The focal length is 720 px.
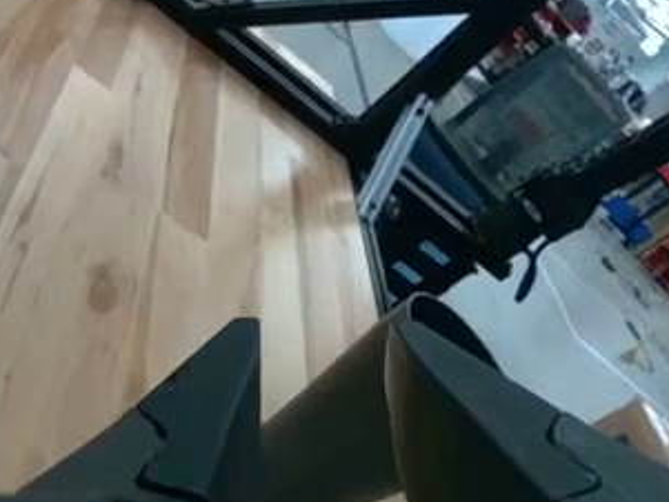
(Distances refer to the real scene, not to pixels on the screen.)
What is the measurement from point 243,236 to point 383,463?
0.821ft

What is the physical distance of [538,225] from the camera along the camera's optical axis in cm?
90.4

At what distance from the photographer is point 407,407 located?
0.317ft

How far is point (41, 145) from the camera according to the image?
0.416 m

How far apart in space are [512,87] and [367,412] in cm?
311.4

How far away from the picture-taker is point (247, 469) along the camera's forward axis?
8.8cm

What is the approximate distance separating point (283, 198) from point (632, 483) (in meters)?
0.572

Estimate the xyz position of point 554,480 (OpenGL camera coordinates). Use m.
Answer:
(0.019, -0.020, -0.065)

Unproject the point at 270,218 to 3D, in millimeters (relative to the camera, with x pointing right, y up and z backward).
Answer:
(-54, 26, -583)

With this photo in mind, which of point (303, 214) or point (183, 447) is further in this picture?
point (303, 214)

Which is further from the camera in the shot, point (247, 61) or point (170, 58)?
point (247, 61)

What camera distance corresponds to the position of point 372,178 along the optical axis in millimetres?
763

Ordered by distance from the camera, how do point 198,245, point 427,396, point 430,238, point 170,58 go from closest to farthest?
point 427,396, point 198,245, point 170,58, point 430,238

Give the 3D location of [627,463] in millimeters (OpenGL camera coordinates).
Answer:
(27, -19, -69)

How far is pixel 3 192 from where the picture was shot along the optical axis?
14.43 inches

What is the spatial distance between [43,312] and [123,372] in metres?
0.049

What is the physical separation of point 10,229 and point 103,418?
11.1 centimetres

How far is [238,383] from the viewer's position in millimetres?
82

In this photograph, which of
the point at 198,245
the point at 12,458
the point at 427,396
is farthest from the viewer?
the point at 198,245

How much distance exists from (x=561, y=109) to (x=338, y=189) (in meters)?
2.585

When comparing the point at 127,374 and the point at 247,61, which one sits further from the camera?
the point at 247,61

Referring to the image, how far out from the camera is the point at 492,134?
328.7cm

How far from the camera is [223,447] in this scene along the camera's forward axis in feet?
0.221
